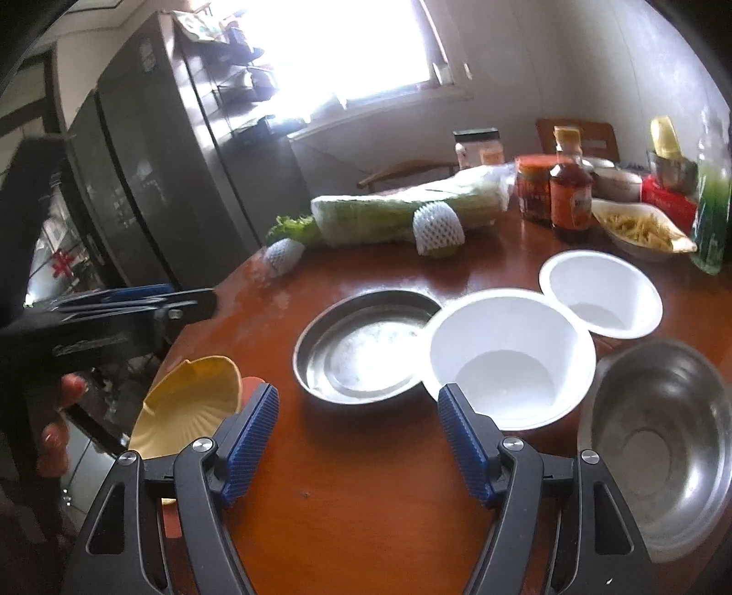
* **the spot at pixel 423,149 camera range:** 1156 millimetres.
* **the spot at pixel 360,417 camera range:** 202 millimetres.
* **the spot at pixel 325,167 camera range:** 1280 millimetres.
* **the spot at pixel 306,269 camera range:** 441 millimetres.
